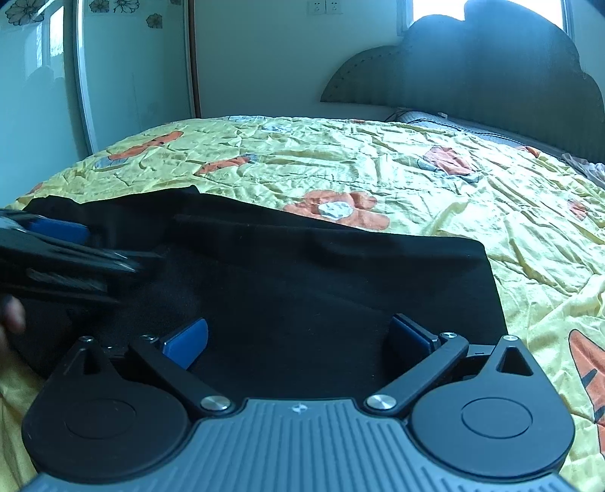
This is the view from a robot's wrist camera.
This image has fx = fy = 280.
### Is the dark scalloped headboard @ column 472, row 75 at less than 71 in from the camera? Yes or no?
Yes

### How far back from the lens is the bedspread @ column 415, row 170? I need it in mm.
401 mm

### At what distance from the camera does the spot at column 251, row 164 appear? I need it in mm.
422 mm

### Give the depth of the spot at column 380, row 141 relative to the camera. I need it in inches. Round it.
21 in

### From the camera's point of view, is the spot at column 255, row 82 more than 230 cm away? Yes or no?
No

